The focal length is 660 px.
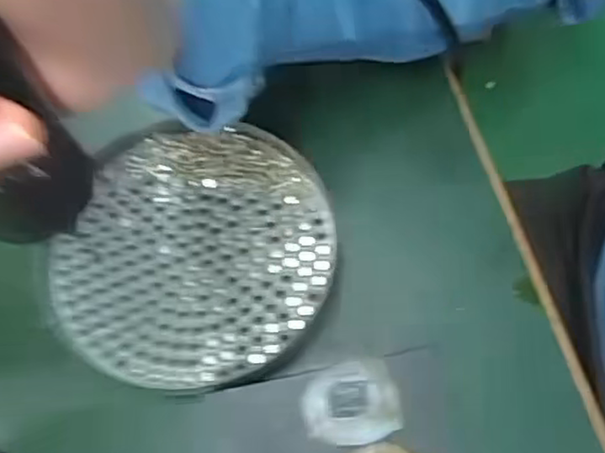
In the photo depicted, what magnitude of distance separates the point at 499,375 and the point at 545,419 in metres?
0.03

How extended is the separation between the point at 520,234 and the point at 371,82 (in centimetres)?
10.0

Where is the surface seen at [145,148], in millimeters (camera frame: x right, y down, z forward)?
(-66, -33, 301)

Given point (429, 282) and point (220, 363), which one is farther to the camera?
point (429, 282)

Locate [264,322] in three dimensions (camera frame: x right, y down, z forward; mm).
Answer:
(-15, 39, 269)

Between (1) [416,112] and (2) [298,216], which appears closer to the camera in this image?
(2) [298,216]

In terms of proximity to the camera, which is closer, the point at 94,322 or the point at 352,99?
the point at 94,322

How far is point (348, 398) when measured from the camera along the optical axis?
0.24 metres

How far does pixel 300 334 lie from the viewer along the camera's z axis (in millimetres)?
266

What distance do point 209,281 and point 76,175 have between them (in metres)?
0.10

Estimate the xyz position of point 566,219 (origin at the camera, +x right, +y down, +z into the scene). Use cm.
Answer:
(20.0, -0.6, 47.9)

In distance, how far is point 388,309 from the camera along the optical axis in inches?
11.16

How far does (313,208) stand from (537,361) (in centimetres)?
12.4

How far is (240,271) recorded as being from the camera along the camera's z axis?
0.28 metres

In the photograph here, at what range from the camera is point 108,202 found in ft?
0.97

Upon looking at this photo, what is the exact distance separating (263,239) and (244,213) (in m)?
0.01

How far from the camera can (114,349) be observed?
27.0 cm

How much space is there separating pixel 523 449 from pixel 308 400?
0.333ft

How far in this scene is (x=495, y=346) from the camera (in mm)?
287

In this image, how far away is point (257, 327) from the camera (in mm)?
269

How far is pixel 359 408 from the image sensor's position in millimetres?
240
